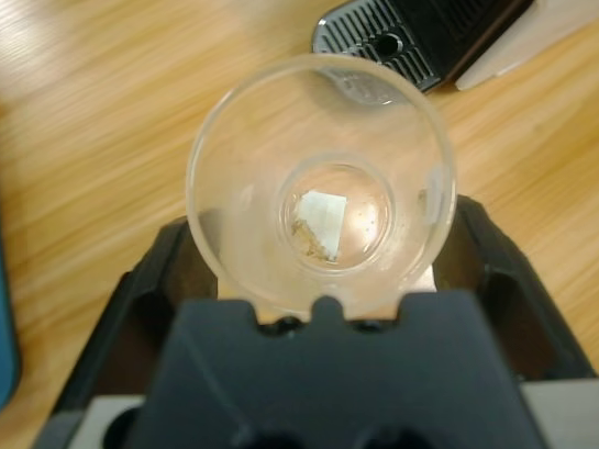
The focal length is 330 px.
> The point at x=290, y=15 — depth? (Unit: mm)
Somewhere near 260 mm.
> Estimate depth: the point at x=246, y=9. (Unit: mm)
258 mm, roughly.
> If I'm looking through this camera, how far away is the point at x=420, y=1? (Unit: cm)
It's about 21.7 cm away.
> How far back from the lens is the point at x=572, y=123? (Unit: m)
0.269 m from the camera.
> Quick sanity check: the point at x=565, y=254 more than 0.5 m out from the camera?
Nope.
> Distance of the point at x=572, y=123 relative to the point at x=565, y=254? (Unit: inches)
Around 4.5 in, point to point.
